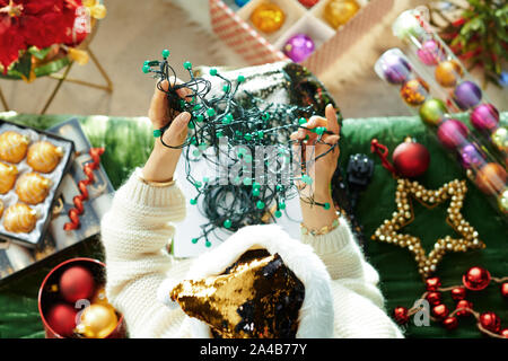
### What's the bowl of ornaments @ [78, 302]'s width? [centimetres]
Best guess: 18.1 cm.

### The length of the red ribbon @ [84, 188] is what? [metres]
around 0.193 m

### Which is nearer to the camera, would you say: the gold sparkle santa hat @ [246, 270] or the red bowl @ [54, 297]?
I'd say the gold sparkle santa hat.

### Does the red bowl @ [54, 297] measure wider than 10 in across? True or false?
false

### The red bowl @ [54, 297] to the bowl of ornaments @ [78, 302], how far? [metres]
About 0.054 m, straight-line.

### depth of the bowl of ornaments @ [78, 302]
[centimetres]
The bowl of ornaments @ [78, 302] sits about 147.7 cm away.

